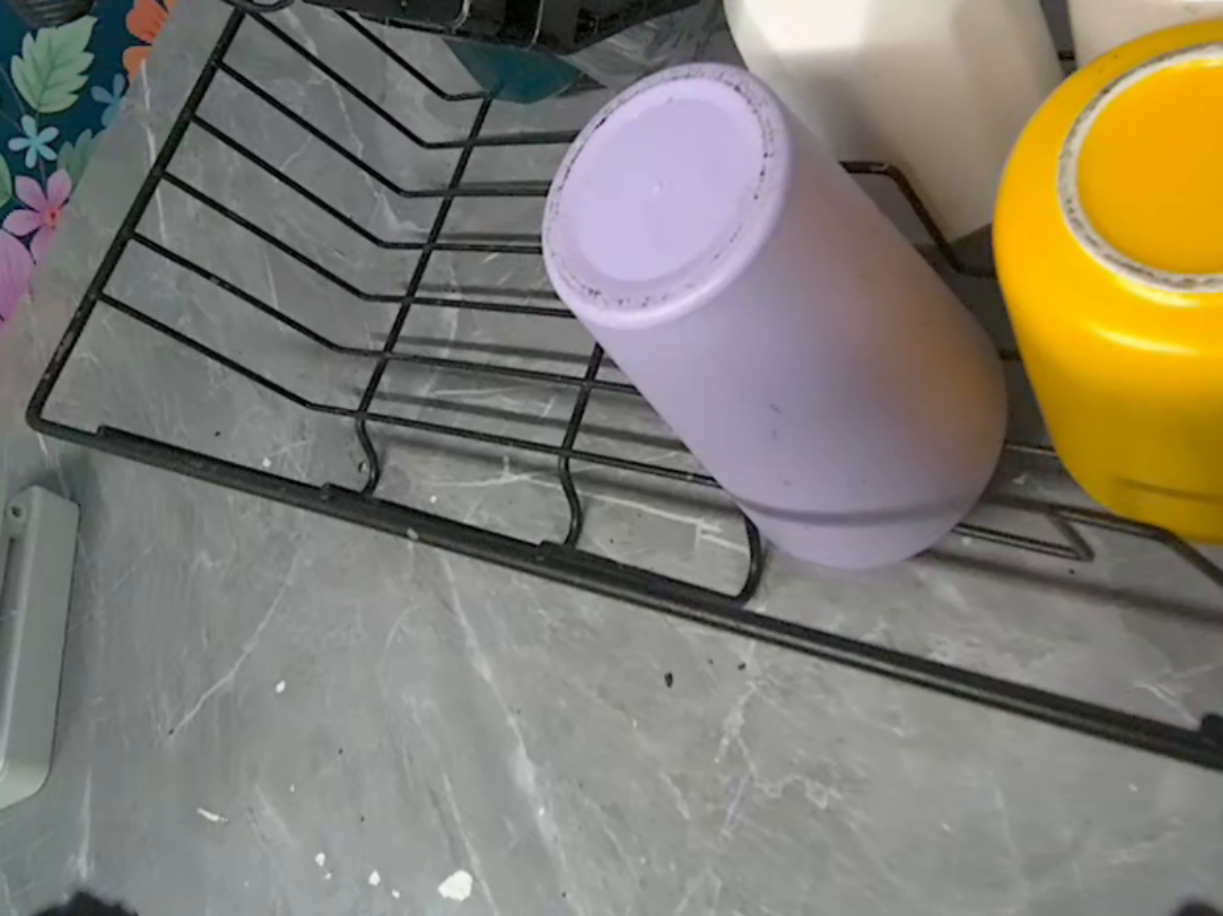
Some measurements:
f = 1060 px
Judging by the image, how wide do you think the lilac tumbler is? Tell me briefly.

Measured across, the lilac tumbler comes to 6.5 cm.

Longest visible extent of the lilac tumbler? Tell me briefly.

The real-world length of the lilac tumbler comes to approximately 14.2 cm.

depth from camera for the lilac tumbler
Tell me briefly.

Looking through the camera, the lilac tumbler is about 21.0 cm away.

